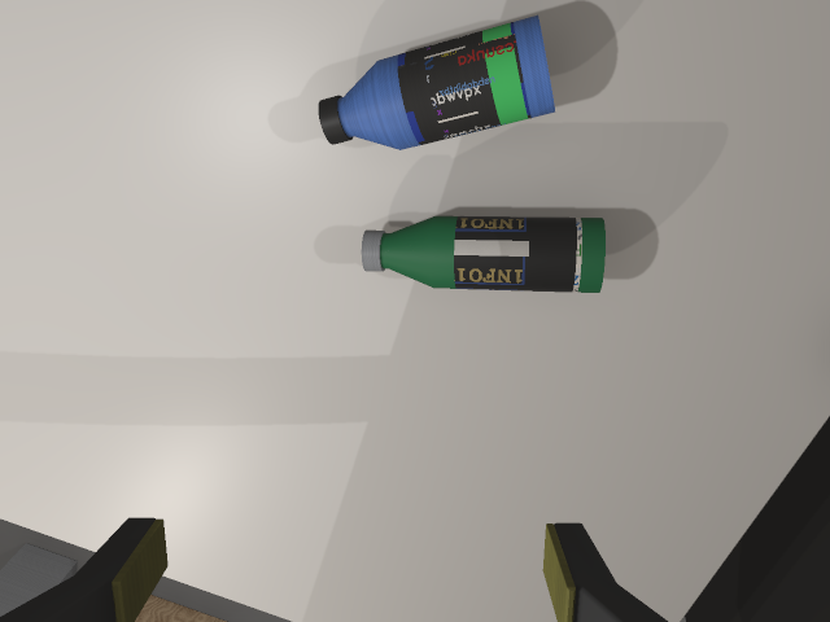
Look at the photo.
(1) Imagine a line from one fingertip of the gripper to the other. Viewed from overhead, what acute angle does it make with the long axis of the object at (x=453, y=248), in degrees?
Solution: Around 2°.
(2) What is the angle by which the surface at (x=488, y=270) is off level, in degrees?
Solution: Around 7°.
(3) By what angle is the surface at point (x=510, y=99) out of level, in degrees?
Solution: Around 24°.
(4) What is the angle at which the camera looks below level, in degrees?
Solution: Around 64°.
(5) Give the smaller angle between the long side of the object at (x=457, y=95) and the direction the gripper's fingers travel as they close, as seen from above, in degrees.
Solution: Around 15°.
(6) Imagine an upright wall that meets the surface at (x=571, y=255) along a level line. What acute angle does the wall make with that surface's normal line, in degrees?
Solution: Around 18°.
